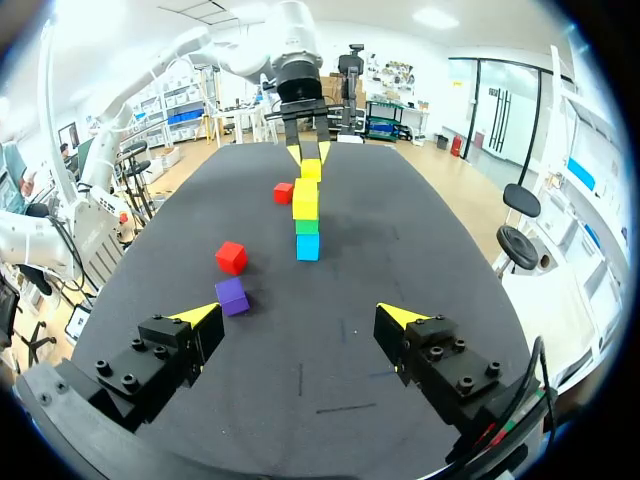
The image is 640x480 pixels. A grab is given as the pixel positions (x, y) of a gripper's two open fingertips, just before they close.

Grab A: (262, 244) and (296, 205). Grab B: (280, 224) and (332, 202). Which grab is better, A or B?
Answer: B

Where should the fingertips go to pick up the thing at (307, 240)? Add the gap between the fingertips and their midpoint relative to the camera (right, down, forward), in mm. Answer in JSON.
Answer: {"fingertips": [[287, 210], [324, 209]], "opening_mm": 51, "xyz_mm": [-1, -31, 285]}

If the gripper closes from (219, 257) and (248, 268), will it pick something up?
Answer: Yes

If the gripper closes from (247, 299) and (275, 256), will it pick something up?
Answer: No

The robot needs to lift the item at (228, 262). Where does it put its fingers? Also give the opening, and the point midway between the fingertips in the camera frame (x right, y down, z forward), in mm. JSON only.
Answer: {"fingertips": [[221, 284], [246, 244]], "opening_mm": 77, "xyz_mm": [-99, 42, 279]}

